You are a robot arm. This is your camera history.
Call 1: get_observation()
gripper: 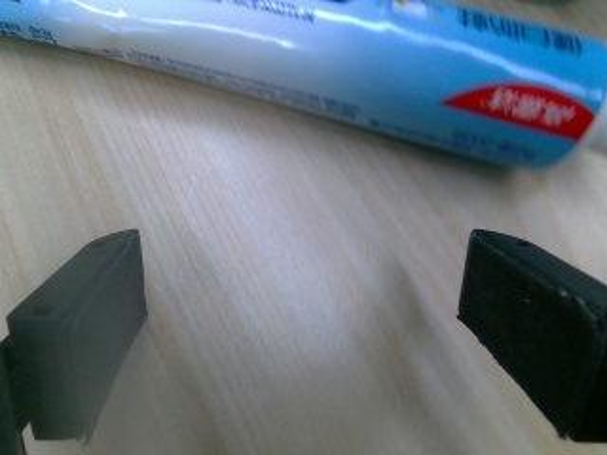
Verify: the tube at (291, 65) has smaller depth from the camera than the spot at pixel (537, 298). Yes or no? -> no
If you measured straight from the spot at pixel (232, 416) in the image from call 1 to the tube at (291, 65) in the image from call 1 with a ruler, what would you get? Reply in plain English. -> Somewhere around 9.6 cm.
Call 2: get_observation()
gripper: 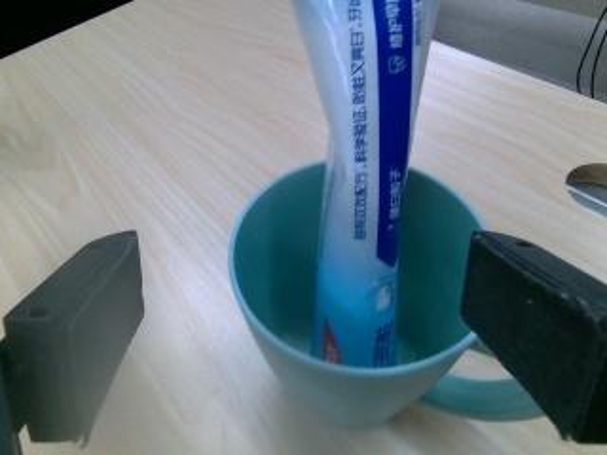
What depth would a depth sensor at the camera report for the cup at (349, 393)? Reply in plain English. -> About 12.9 cm from the camera.
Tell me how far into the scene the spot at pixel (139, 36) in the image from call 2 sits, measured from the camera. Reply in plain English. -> I'd say 45.5 cm.
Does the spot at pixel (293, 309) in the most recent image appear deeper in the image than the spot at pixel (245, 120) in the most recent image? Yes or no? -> no
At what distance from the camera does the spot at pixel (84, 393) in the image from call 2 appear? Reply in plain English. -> Looks like 6.7 cm.
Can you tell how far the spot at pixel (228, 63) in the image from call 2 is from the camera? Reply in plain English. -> Maybe 40.4 cm.
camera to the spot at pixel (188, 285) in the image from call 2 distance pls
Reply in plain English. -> Roughly 25.0 cm.
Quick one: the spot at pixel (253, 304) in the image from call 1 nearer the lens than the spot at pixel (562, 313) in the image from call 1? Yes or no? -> no
